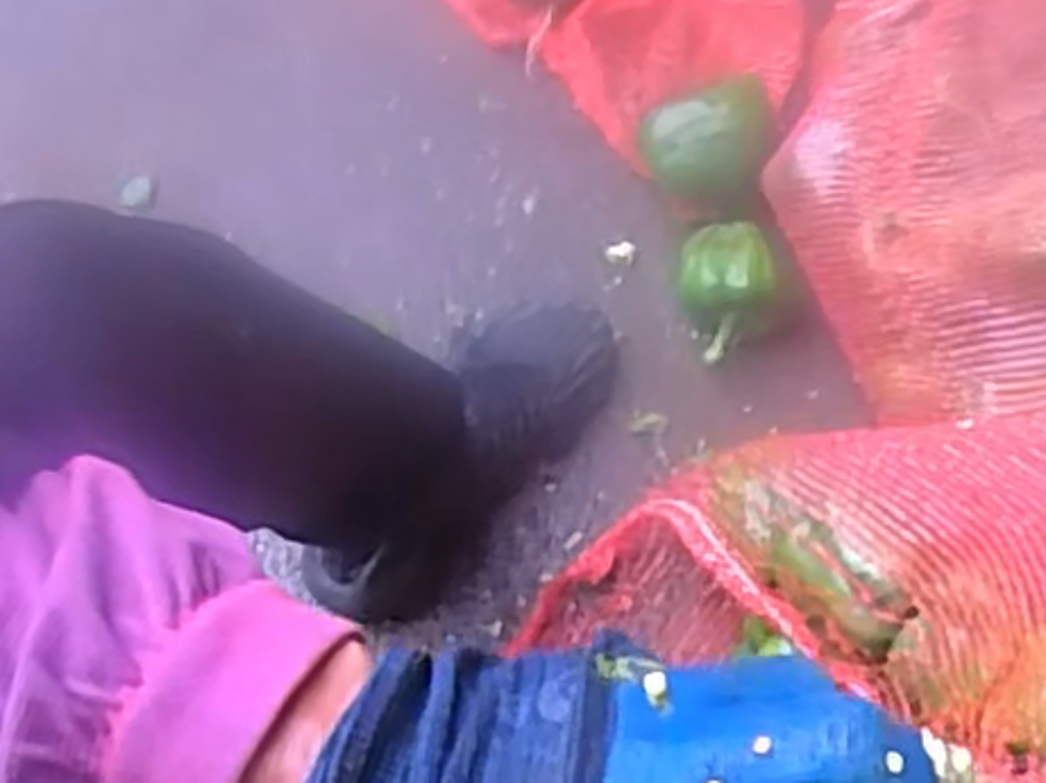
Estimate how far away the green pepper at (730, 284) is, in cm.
89.1
